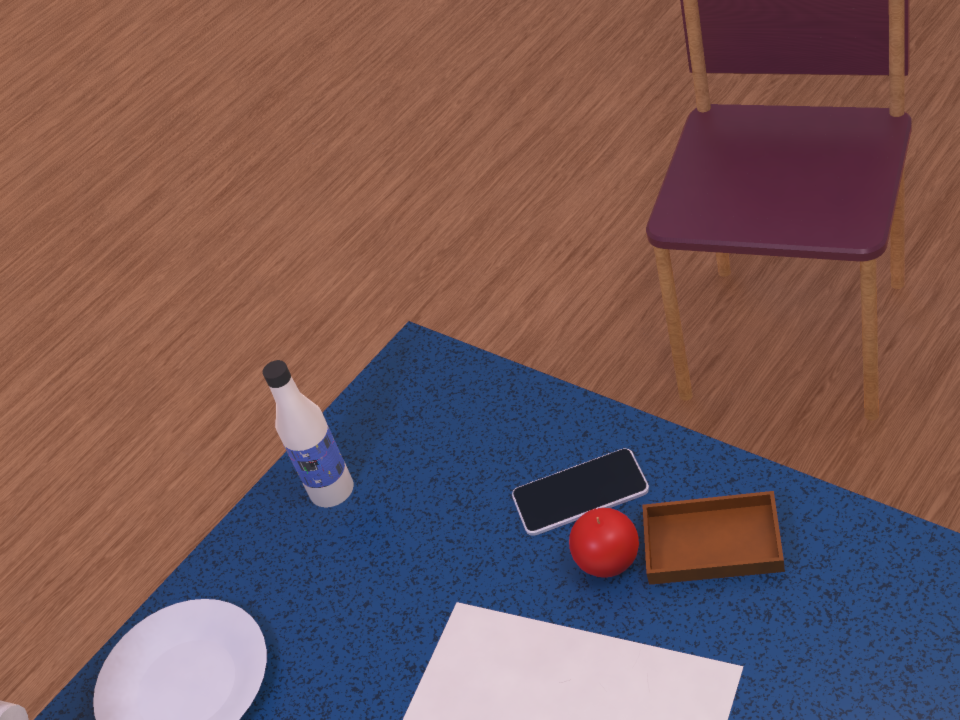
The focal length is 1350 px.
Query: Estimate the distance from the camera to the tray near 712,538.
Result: 5.2 feet
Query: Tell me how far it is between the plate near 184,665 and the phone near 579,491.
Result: 1.7 feet
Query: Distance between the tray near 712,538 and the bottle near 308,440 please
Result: 1.6 feet
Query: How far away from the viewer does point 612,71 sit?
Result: 12.2 feet
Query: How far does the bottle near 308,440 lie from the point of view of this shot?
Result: 5.4 feet
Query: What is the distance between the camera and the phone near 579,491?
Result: 5.5 feet
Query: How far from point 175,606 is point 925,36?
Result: 8.8 feet
